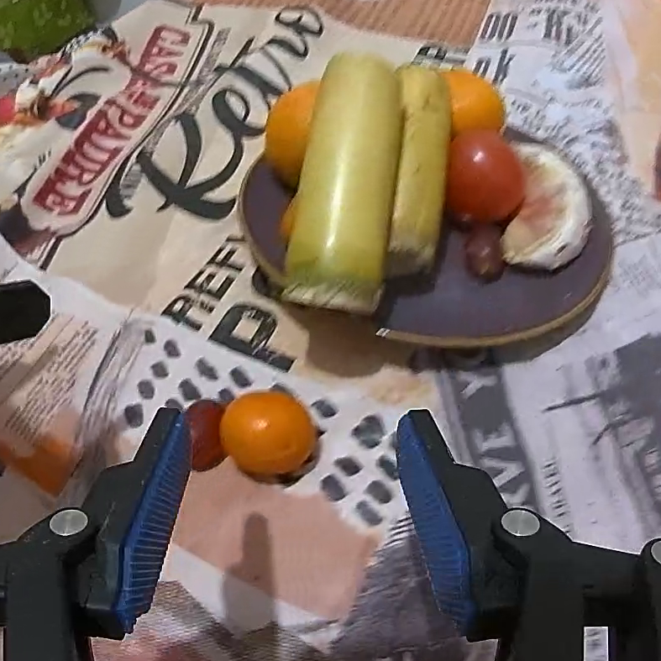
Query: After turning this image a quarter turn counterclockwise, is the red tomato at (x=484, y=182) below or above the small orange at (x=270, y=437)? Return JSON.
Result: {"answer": "above"}
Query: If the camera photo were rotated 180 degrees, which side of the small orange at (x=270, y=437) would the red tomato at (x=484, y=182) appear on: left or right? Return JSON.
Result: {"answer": "left"}
